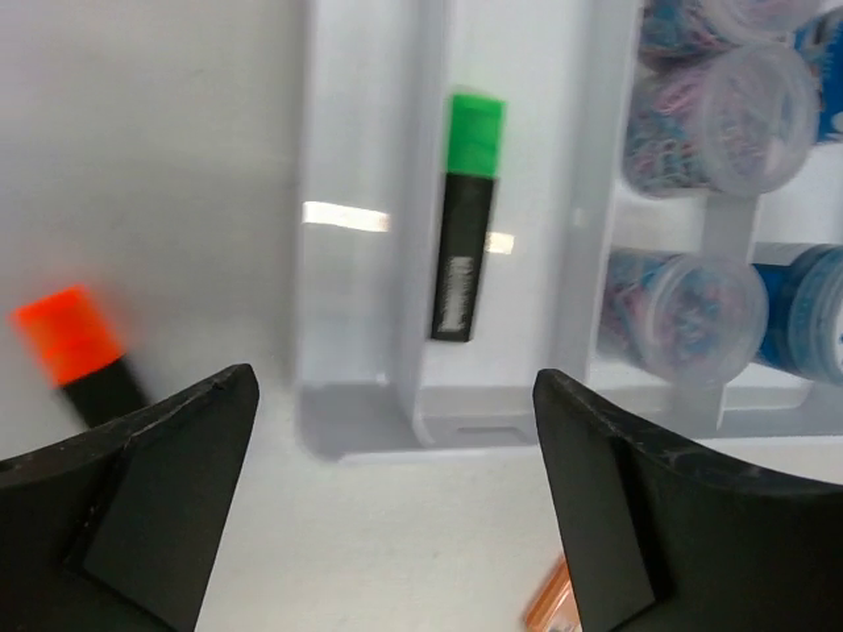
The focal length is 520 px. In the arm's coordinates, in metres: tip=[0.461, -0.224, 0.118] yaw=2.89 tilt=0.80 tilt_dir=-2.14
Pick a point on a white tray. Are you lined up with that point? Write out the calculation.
White tray: pixel (385, 391)
Spot straight below the gripper: (342, 334)
Error right in the image: about 0.020 m
Error up in the image: about -0.028 m
Image right, in the arm's axes = (cos(yaw), sin(yaw)) = (cos(2.89), sin(2.89)) = (-0.969, 0.249)
Image up, in the arm's axes = (-sin(yaw), cos(yaw)) = (-0.249, -0.969)
Move = error right * image right + error up * image up = 0.020 * (-0.969, 0.249) + (-0.028) * (-0.249, -0.969) = (-0.012, 0.032) m
Goal = tip + move = (0.461, -0.224) + (-0.012, 0.032) = (0.449, -0.192) m
Distance to move = sqrt((-0.012)^2 + 0.032^2) = 0.034 m
Lined up (within 0.02 m)? 0.034 >= 0.02, so no
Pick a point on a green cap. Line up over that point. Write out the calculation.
Green cap: pixel (476, 115)
Spot straight below the gripper: (342, 334)
Error right in the image: about 0.053 m
Error up in the image: about 0.092 m
Image right, in the arm's axes = (cos(yaw), sin(yaw)) = (cos(2.89), sin(2.89)) = (-0.969, 0.249)
Image up, in the arm's axes = (-sin(yaw), cos(yaw)) = (-0.249, -0.969)
Move = error right * image right + error up * image up = 0.053 * (-0.969, 0.249) + 0.092 * (-0.249, -0.969) = (-0.074, -0.076) m
Goal = tip + move = (0.461, -0.224) + (-0.074, -0.076) = (0.387, -0.300) m
Distance to move = sqrt((-0.074)^2 + (-0.076)^2) = 0.106 m
Lined up before moving (within 0.02 m)? 0.106 >= 0.02, so no
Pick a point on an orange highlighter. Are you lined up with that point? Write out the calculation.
Orange highlighter: pixel (62, 325)
Spot straight below the gripper: (342, 334)
Error right in the image: about -0.106 m
Error up in the image: about 0.009 m
Image right, in the arm's axes = (cos(yaw), sin(yaw)) = (cos(2.89), sin(2.89)) = (-0.969, 0.249)
Image up, in the arm's axes = (-sin(yaw), cos(yaw)) = (-0.249, -0.969)
Move = error right * image right + error up * image up = -0.106 * (-0.969, 0.249) + 0.009 * (-0.249, -0.969) = (0.100, -0.035) m
Goal = tip + move = (0.461, -0.224) + (0.100, -0.035) = (0.561, -0.259) m
Distance to move = sqrt(0.100^2 + (-0.035)^2) = 0.106 m
Lined up (within 0.02 m)? 0.106 >= 0.02, so no
